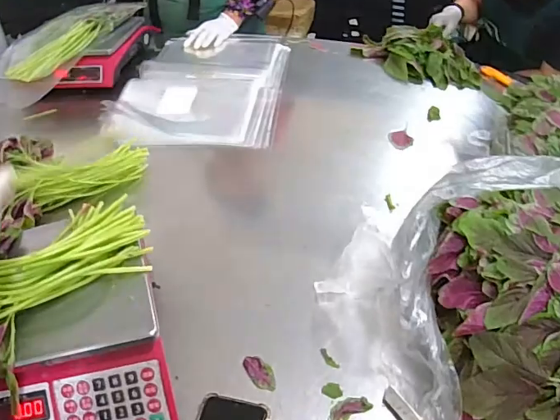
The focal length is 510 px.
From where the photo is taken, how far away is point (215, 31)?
135.8cm

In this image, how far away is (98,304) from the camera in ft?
1.735

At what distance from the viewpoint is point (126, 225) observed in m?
0.592

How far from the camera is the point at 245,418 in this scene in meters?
0.535

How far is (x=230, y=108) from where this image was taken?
1.058m

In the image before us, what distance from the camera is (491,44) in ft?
4.554

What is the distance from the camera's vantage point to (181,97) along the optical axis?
1.080 meters

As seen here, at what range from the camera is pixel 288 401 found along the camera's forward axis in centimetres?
55.7

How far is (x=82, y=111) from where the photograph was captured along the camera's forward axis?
1.179 metres
